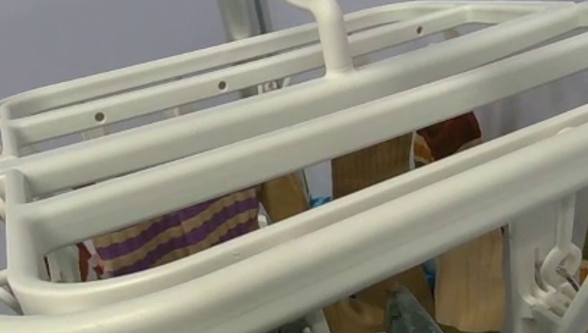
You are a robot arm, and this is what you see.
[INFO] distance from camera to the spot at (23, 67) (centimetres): 81.6
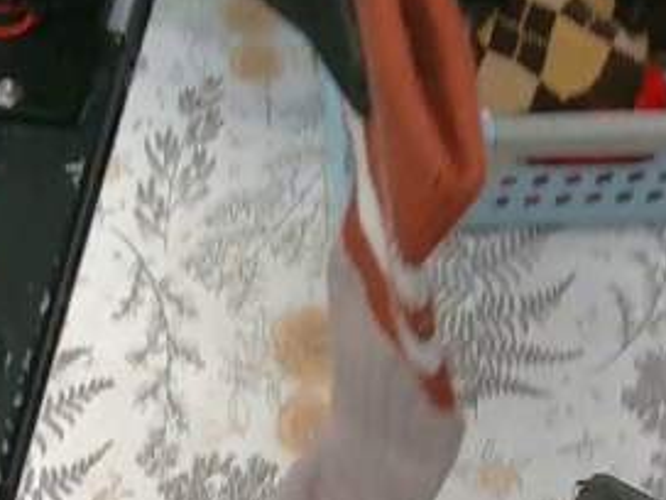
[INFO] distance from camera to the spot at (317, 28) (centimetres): 19.6
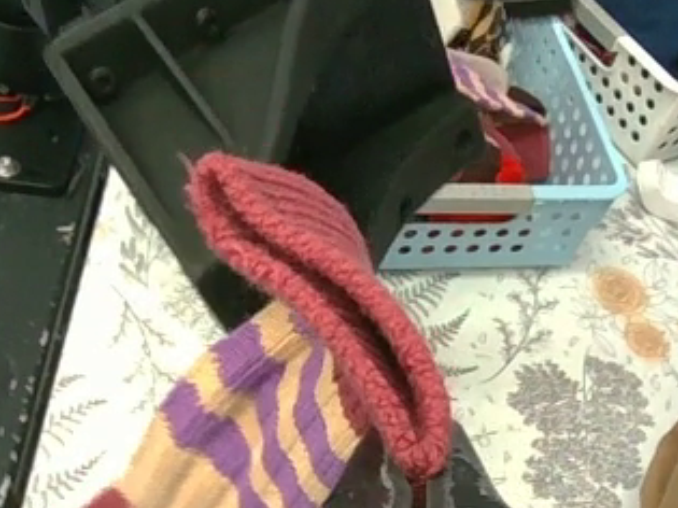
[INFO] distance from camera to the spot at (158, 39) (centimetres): 23.0
